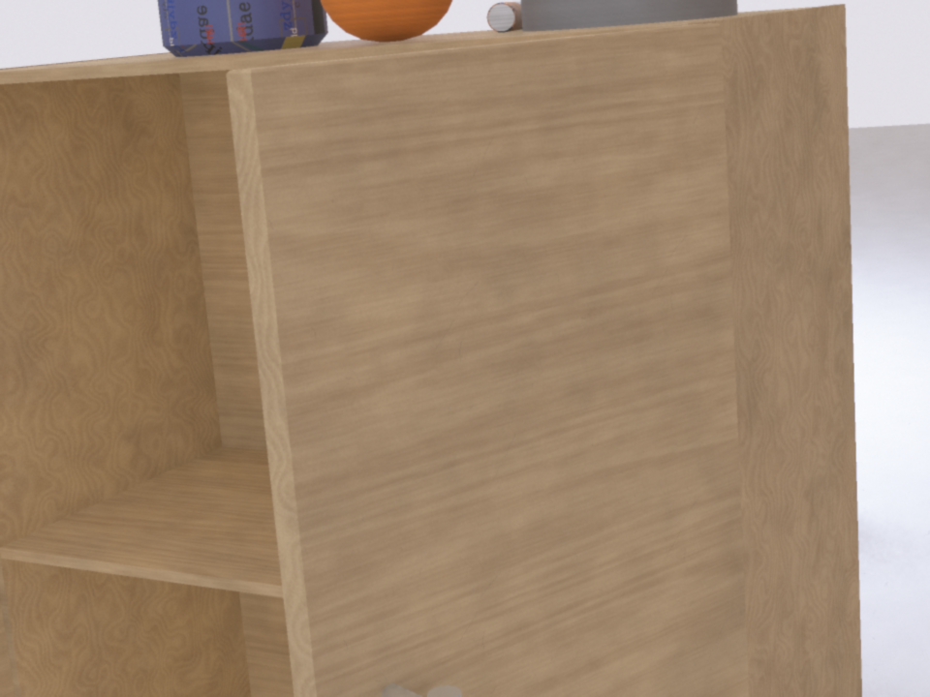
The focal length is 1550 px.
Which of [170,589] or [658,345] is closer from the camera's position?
[658,345]

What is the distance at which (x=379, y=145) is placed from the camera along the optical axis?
19.34 inches

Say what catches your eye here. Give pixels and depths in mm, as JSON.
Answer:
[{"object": "battery", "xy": [505, 16], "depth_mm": 746}]

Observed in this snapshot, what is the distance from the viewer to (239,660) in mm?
1054

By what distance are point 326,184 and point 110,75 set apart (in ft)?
1.00

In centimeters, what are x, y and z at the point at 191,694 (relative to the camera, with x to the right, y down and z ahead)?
(-17.9, 22.6, 101.0)

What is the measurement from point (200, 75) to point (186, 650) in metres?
0.37

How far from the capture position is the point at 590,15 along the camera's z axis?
69.0 centimetres

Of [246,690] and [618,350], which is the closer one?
[618,350]

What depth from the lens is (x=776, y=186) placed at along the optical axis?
68.3cm

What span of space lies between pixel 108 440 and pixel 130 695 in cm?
16.2

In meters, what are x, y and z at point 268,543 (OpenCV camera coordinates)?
(-0.105, 0.105, 0.829)

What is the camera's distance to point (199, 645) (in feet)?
3.33

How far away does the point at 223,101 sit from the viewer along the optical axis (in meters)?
0.96

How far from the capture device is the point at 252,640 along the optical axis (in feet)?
3.46

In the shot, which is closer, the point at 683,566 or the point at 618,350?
the point at 618,350

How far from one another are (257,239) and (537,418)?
5.14 inches

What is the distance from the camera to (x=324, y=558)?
49.6 cm
